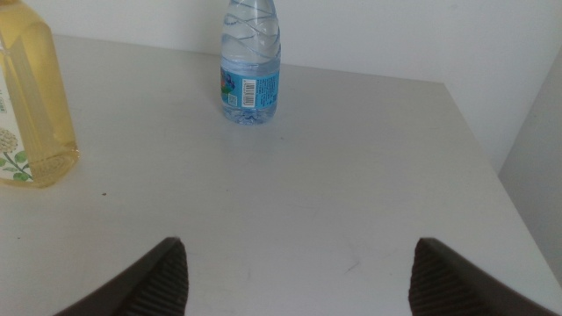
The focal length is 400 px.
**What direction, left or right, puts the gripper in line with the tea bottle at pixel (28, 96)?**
Left.

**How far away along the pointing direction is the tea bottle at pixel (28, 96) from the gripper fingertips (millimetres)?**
192 mm.

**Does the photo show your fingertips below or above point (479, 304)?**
Above.

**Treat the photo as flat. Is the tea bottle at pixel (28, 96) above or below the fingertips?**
Above.

